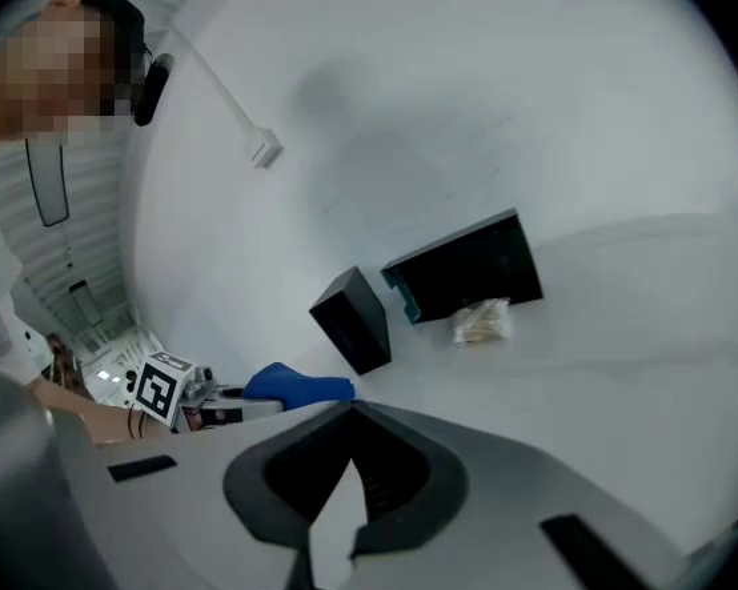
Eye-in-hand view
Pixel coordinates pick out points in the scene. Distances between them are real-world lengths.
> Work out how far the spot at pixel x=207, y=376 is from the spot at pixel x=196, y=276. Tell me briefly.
0.901 m or so.
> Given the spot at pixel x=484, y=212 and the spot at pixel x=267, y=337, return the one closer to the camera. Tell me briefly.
The spot at pixel x=484, y=212 is nearer.
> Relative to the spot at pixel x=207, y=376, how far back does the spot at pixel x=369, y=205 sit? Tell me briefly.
0.246 m.
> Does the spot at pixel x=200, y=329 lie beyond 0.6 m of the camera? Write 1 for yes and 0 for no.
1
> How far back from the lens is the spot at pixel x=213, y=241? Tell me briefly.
That's 0.672 m.
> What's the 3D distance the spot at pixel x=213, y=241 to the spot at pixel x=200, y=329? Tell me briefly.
My estimate is 0.752 m.
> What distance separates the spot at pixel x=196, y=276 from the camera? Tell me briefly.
Roughly 0.816 m from the viewpoint.
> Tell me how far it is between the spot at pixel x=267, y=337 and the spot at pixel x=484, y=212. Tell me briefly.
That's roughly 0.893 m.
